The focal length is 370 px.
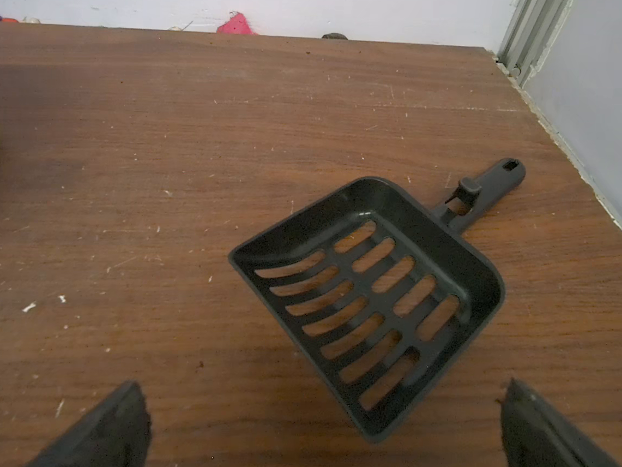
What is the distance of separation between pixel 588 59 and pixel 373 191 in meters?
0.31

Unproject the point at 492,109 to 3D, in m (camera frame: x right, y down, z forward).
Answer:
(0.171, -0.109, 0.333)

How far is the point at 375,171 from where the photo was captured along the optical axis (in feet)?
0.88

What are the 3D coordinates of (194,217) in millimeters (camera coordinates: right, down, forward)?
(-72, -10, 231)

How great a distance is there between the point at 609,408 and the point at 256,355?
0.566 ft

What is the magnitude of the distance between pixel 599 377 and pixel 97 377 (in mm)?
244

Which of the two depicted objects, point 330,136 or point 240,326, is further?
point 330,136

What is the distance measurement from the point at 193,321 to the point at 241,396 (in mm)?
43

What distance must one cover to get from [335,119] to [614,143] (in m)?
0.27

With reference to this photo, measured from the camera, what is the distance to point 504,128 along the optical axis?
31.5 cm

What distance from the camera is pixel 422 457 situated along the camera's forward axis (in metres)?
0.17

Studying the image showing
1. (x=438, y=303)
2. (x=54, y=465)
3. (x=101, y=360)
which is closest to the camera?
(x=54, y=465)

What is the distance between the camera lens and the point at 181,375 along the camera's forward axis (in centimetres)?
17.7

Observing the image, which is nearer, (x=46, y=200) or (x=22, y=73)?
(x=46, y=200)

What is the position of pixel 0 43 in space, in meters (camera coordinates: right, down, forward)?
(-0.294, -0.168, 0.340)

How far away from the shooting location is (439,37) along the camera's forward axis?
40.4 cm

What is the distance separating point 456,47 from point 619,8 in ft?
0.49

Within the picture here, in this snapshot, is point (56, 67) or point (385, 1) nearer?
point (56, 67)

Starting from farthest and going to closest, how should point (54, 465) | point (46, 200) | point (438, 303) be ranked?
point (46, 200) → point (438, 303) → point (54, 465)

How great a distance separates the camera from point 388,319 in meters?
0.20

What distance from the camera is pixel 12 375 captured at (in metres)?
0.17

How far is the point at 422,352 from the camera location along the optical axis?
7.29 inches

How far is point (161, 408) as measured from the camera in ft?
0.55
